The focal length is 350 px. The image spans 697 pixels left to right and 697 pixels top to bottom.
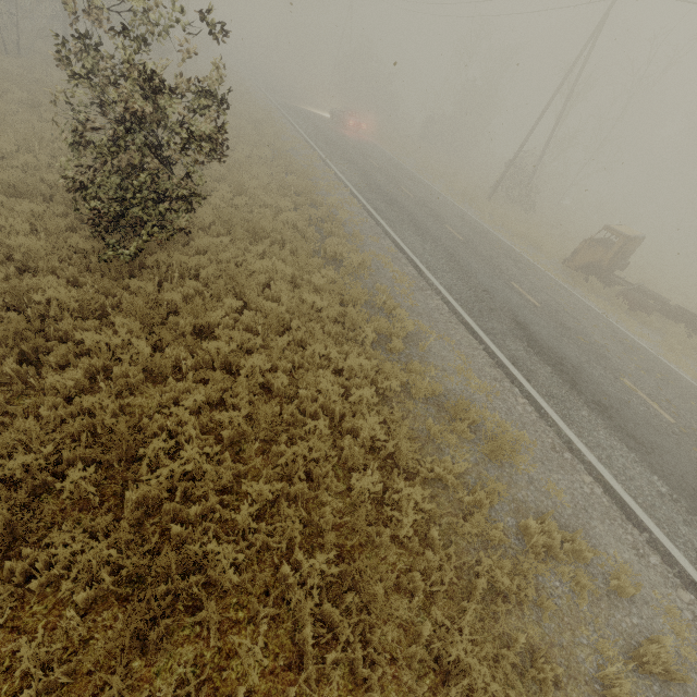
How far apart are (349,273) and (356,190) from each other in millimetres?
8583

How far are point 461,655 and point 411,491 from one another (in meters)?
1.85

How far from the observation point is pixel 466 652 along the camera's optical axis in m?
4.10

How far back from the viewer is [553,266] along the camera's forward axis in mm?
17297

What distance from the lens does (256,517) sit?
15.9ft

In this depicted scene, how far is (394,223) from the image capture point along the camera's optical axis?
14.9m

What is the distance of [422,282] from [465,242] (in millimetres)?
5231

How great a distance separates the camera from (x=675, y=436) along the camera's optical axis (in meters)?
8.37

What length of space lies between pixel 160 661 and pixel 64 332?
531 cm

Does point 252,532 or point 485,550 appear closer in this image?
point 252,532

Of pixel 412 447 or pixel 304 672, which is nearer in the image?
pixel 304 672

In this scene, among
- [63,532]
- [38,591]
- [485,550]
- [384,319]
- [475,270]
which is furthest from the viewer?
[475,270]

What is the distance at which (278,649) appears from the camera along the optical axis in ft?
12.7

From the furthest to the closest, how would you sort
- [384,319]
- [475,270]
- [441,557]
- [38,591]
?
[475,270], [384,319], [441,557], [38,591]

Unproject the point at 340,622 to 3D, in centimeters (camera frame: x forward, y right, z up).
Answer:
(414, -10, -325)

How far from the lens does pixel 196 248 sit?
9.24 meters

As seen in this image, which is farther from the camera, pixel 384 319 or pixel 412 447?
pixel 384 319

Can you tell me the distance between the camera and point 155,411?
5.61 m

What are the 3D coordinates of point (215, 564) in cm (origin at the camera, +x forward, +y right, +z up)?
(411, -157, -255)

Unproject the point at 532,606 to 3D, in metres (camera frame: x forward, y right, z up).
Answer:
(4.80, 2.53, -3.55)
